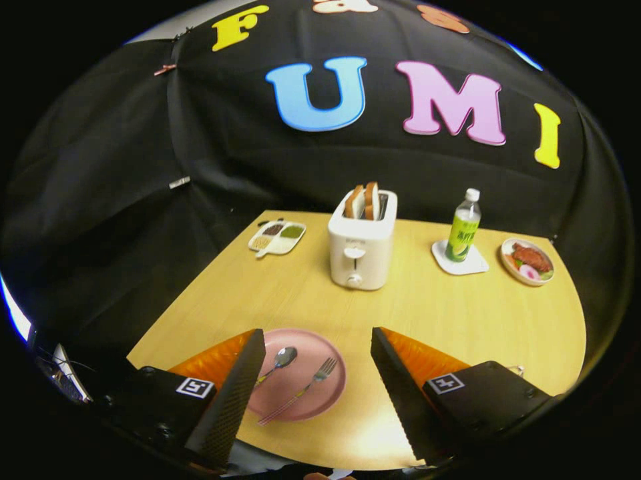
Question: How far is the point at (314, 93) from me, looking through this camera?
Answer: 54.3 cm

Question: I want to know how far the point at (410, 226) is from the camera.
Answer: 69.5 cm

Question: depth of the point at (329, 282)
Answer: 49.9 cm

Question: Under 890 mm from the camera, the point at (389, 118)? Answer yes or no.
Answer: Yes

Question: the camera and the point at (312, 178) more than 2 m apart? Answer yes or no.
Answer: No

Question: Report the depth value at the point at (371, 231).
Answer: 38.7 cm

